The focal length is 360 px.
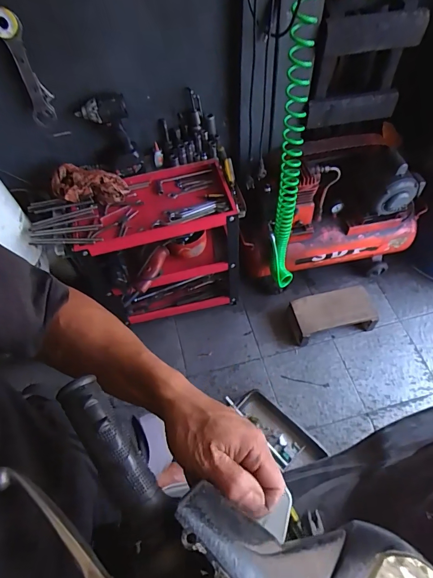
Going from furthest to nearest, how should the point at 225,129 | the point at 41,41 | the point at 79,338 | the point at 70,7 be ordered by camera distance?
the point at 225,129
the point at 41,41
the point at 70,7
the point at 79,338

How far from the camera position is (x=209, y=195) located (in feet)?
3.717

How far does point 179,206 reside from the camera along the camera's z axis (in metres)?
1.140

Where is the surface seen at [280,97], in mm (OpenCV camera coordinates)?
(169, -500, 939)

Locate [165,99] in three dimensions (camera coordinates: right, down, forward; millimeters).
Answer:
(-159, -594, 1125)

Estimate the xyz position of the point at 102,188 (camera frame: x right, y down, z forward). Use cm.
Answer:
(-35.2, -31.1, 110.6)

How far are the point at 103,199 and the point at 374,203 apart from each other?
90.9cm

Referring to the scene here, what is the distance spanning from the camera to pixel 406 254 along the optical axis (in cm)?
147.3

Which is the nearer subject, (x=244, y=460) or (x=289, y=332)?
(x=244, y=460)

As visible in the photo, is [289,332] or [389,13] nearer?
[389,13]

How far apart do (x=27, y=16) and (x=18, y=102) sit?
0.750 ft

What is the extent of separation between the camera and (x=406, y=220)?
133.8 cm

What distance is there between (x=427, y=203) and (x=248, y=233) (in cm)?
65.6

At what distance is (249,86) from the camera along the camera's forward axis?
39.73 inches

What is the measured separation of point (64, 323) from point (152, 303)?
1.082 meters

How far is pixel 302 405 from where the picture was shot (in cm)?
129.8

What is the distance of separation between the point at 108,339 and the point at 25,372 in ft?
0.286

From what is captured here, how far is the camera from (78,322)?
385 millimetres

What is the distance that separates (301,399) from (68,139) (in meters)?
1.158

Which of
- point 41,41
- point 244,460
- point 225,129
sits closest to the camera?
point 244,460

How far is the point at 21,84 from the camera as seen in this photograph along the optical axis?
0.915 m

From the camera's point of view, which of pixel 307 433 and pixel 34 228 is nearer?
pixel 34 228

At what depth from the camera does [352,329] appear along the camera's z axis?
1.443 metres
